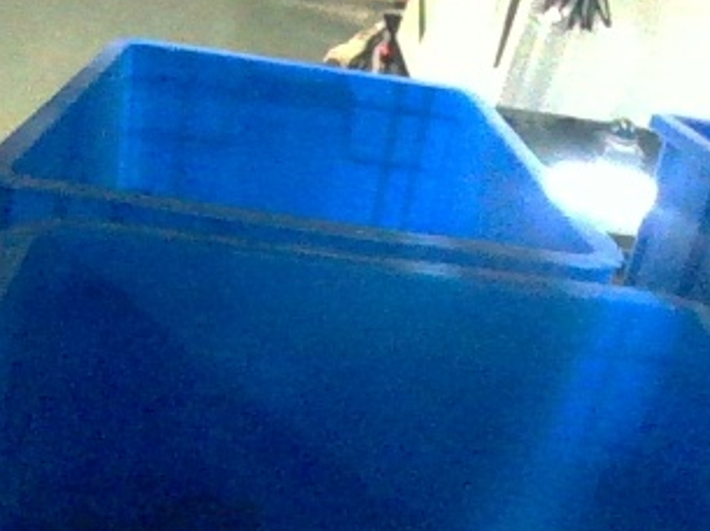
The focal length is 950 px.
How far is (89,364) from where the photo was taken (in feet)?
1.389

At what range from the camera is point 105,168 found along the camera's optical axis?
0.760m

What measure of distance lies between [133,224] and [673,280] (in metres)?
0.545

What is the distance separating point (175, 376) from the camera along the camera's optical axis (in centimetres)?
43.2

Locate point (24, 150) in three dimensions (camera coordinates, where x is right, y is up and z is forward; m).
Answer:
(-0.171, 0.059, 0.487)

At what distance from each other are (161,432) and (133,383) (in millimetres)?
29

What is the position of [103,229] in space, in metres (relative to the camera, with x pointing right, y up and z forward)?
(-0.109, 0.015, 0.405)

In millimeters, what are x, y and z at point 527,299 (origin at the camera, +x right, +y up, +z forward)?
(78, -16, 435)

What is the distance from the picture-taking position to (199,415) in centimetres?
44.0

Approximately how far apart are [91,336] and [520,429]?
0.685 feet

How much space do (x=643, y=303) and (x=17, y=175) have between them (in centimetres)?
30.1

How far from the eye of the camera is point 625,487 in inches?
18.50

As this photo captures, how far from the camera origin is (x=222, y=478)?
45.4cm

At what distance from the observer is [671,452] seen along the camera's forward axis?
439 mm

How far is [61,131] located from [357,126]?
34.1 cm

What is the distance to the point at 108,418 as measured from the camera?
43.4cm

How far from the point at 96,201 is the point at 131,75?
1.350ft

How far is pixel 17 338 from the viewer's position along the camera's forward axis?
0.368m
